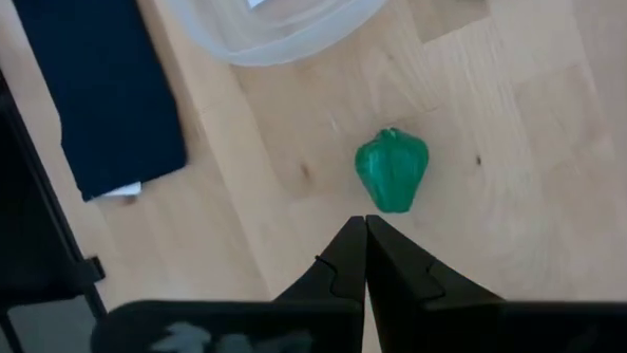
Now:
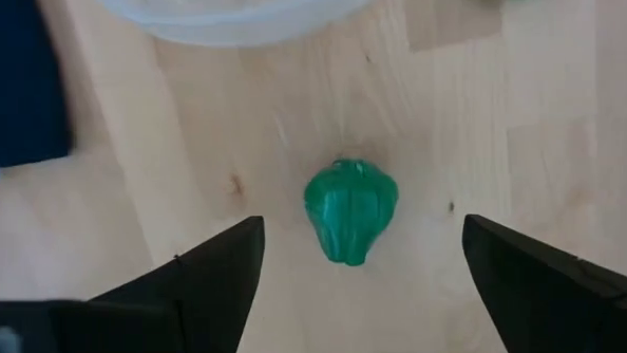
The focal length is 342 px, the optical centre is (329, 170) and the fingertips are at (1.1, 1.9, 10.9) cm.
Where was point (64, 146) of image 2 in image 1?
[182, 160]
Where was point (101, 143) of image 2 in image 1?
[205, 154]
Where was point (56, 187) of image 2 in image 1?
[176, 192]
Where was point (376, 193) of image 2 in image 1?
[408, 150]
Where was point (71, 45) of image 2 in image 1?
[182, 88]
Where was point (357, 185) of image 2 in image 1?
[392, 145]
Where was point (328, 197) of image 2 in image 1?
[372, 156]
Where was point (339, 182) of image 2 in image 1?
[378, 145]
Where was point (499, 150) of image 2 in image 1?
[510, 106]
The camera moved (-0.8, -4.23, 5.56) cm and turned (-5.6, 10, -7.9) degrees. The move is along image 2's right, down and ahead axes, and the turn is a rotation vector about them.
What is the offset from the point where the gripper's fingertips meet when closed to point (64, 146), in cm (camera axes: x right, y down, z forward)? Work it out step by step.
Same point in image 1: (182, 160)
Lens distortion: small
Corrected for the turn = (182, 160) rotated by (5.6, -10, 7.9) degrees = (108, 97)
Parallax in y = 97 - 146 = -49 px
Pixels from centre = 97 - 170 = -73 px
Depth = (focal length * move down - pixels from centre * move ahead) / parallax = (342 * (-4.23) - (-73) * 5.56) / (-49) = (-1446.66 - (-405.88)) / (-49) = -1040.78 / (-49) = 21.2 cm
Right of the camera ≈ -16.6 cm
Down from the camera ≈ -1.5 cm
Offset = (right, down, depth) - fingertips = (-16.6, -1.5, 21.2) - (1.1, 1.9, 10.9) = (-17.7, -3.4, 10.3) cm
Is that point where the fingertips would close? no
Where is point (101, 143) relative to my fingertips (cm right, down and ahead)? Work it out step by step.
Same point in image 1: (205, 154)
Lens distortion: small
Corrected for the turn = (205, 154) rotated by (5.6, -10, 7.9) degrees = (136, 94)
Parallax in y = 94 - 143 = -49 px
Pixels from centre = 94 - 170 = -76 px
Depth = (focal length * move down - pixels from centre * move ahead) / parallax = (342 * (-4.23) - (-76) * 5.56) / (-49) = (-1446.66 - (-422.56)) / (-49) = -1024.1 / (-49) = 20.9 cm
Right of the camera ≈ -14.1 cm
Down from the camera ≈ -1.7 cm
Offset = (right, down, depth) - fingertips = (-14.1, -1.7, 20.9) - (1.1, 1.9, 10.9) = (-15.2, -3.6, 10.0) cm
Is that point where the fingertips would close? no
